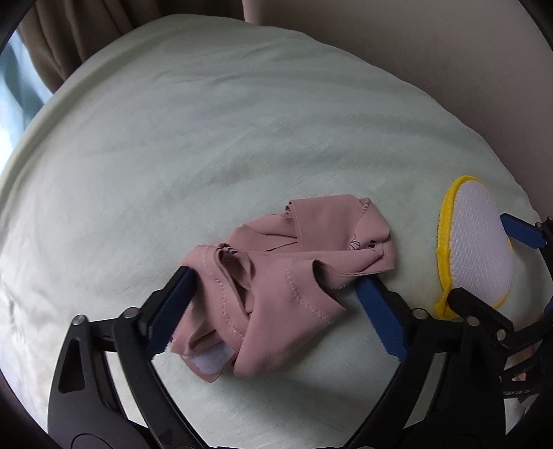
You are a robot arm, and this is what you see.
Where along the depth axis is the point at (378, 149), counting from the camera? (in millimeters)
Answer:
117 mm
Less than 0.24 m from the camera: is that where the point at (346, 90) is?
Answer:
yes
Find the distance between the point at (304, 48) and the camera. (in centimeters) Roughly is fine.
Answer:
16 cm
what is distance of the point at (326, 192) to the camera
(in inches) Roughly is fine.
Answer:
4 in
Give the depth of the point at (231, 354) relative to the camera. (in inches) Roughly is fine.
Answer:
3 in
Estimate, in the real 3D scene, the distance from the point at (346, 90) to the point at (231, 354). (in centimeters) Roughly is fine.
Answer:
18 cm
